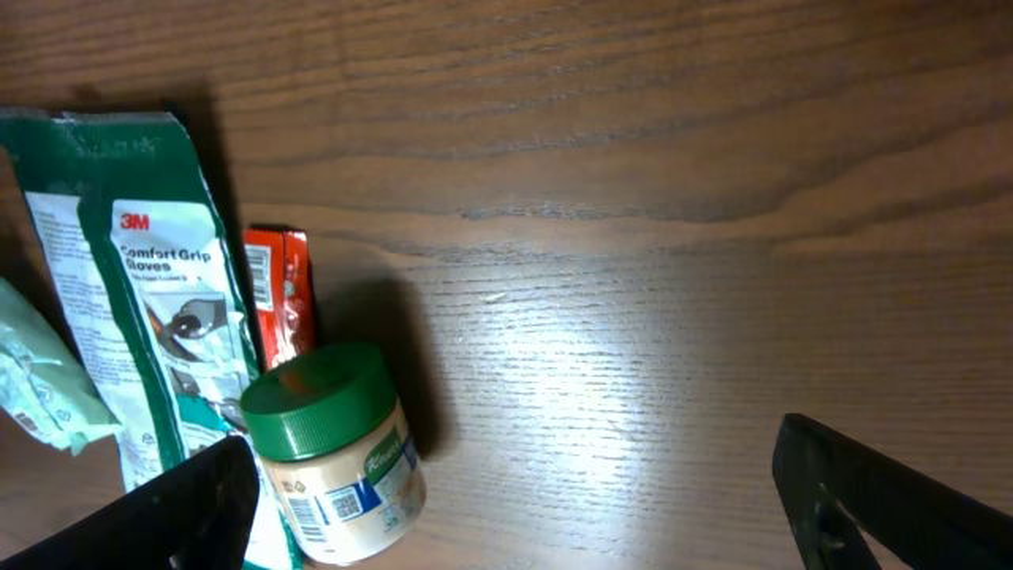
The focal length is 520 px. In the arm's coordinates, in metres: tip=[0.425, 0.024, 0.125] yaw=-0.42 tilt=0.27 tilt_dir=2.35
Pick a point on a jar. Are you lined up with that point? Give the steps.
Jar: at (322, 406)
Going straight down, the gripper lands at: (582, 265)
Error right in the picture ≈ -0.098 m
Error up in the picture ≈ -0.053 m
Picture right, in the arm's axes = (cos(yaw), sin(yaw)) = (cos(-0.42), sin(-0.42)) = (0.913, -0.408)
Picture up, in the arm's axes = (-sin(yaw), cos(yaw)) = (0.408, 0.913)
Move = error right × picture right + error up × picture up = -0.098 × (0.913, -0.408) + (-0.053) × (0.408, 0.913) = (-0.111, -0.008) m
New position = tip + move = (0.425, 0.024) + (-0.111, -0.008) = (0.314, 0.016) m
Distance to move = √((-0.111)² + (-0.008)²) = 0.111 m
Lined up (within 0.02 m)? 0.111 ≥ 0.02, so no
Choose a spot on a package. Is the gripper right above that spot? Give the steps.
Package: at (276, 247)
Going straight down, the gripper lands at: (582, 265)
Error right in the picture ≈ -0.150 m
Error up in the picture ≈ -0.002 m
Picture right, in the arm's axes = (cos(yaw), sin(yaw)) = (cos(-0.42), sin(-0.42)) = (0.913, -0.408)
Picture up, in the arm's axes = (-sin(yaw), cos(yaw)) = (0.408, 0.913)
Move = error right × picture right + error up × picture up = -0.150 × (0.913, -0.408) + (-0.002) × (0.408, 0.913) = (-0.138, 0.059) m
New position = tip + move = (0.425, 0.024) + (-0.138, 0.059) = (0.287, 0.083) m
Distance to move = √((-0.138)² + 0.059²) = 0.150 m
Lined up (within 0.02 m)? 0.150 ≥ 0.02, so no
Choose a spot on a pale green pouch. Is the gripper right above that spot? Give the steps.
Pale green pouch: at (51, 401)
Going straight down, the gripper lands at: (582, 265)
Error right in the picture ≈ -0.315 m
Error up in the picture ≈ -0.108 m
Picture right, in the arm's axes = (cos(yaw), sin(yaw)) = (cos(-0.42), sin(-0.42)) = (0.913, -0.408)
Picture up, in the arm's axes = (-sin(yaw), cos(yaw)) = (0.408, 0.913)
Move = error right × picture right + error up × picture up = -0.315 × (0.913, -0.408) + (-0.108) × (0.408, 0.913) = (-0.332, 0.030) m
New position = tip + move = (0.425, 0.024) + (-0.332, 0.030) = (0.093, 0.054) m
Distance to move = √((-0.332)² + 0.030²) = 0.333 m
Lined up (within 0.02 m)? 0.333 ≥ 0.02, so no
